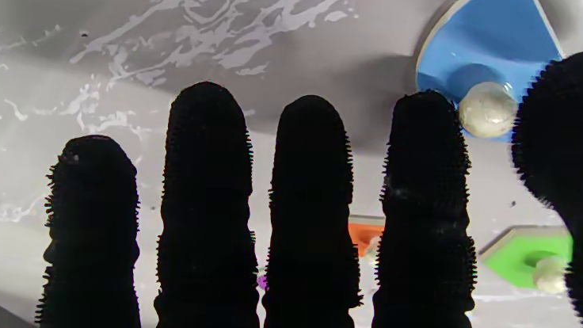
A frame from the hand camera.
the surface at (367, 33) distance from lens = 104 millimetres
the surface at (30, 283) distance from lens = 403 millimetres
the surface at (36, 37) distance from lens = 133 millimetres
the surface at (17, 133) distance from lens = 184 millimetres
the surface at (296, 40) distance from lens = 111 millimetres
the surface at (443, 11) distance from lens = 95 millimetres
